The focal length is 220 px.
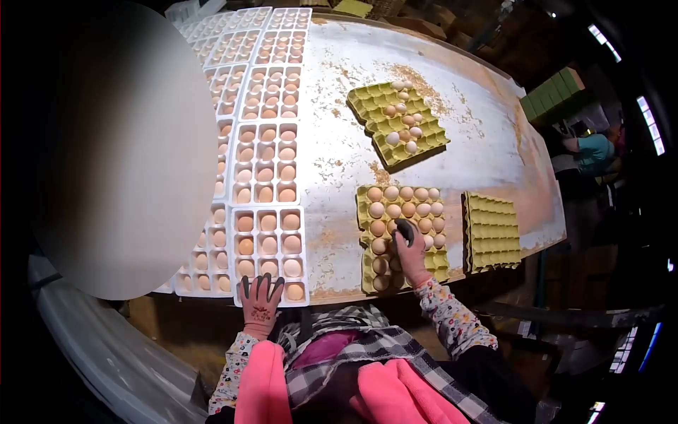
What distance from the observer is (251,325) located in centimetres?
39.8

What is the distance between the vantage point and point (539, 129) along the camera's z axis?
1.117 m

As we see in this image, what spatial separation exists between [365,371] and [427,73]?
1.087 meters

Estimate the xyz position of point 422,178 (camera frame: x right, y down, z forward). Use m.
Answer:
(0.247, -0.103, 0.689)

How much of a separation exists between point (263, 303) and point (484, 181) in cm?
87.6

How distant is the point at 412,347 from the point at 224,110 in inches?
29.49

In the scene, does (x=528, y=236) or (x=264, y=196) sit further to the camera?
(x=528, y=236)

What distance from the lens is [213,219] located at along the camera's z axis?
19.25 inches

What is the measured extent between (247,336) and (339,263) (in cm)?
31.1

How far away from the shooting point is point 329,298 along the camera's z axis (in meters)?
0.555

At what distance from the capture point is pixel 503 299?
1.518 meters

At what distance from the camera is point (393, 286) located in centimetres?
57.8

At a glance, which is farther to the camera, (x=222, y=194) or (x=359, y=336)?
(x=222, y=194)

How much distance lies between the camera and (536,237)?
0.869 meters

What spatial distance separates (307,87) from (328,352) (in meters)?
0.754

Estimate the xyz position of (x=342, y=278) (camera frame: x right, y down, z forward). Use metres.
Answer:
(-0.016, 0.189, 0.574)

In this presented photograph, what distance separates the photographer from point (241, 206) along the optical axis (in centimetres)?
48.1

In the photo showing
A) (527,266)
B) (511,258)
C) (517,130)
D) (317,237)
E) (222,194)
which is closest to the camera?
(222,194)

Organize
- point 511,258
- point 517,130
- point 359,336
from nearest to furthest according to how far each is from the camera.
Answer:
1. point 359,336
2. point 511,258
3. point 517,130

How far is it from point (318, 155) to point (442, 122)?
527 millimetres

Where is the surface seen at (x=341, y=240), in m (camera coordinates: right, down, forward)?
(-0.018, 0.085, 0.592)

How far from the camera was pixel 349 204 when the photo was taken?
0.615 meters

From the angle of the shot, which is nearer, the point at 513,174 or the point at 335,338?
the point at 335,338
